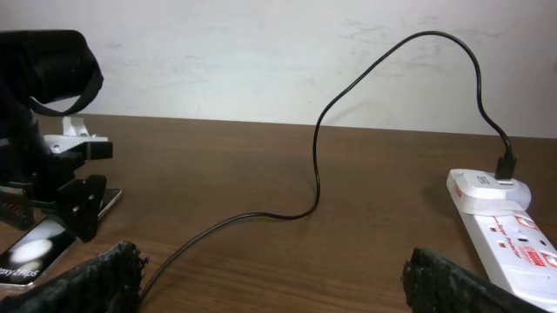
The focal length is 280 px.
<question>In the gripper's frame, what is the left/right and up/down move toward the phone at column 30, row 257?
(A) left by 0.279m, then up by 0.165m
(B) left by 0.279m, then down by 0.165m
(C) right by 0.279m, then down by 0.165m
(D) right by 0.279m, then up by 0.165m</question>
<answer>(B)</answer>
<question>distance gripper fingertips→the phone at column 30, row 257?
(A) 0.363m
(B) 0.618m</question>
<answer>(A)</answer>
